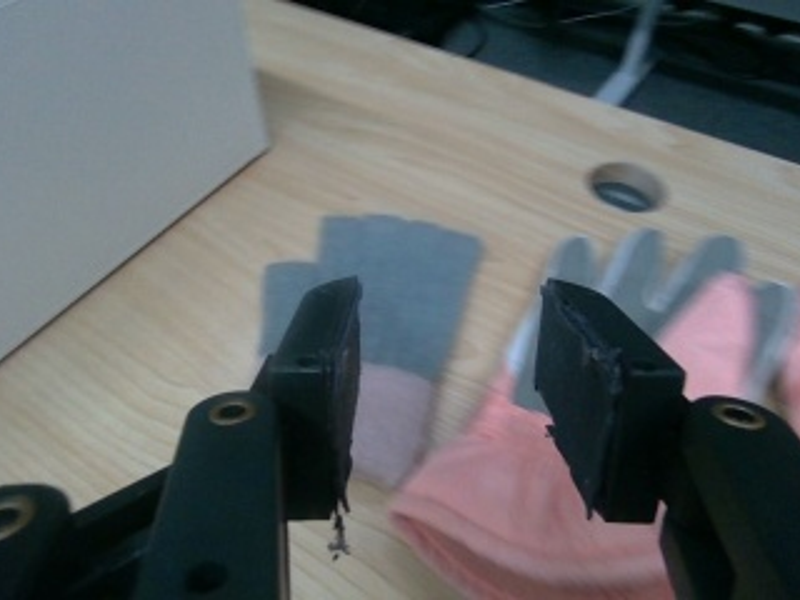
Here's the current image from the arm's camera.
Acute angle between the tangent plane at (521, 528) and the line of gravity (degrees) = 78
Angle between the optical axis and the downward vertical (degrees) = 38
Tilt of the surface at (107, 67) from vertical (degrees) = 1
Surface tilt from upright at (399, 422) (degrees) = 62
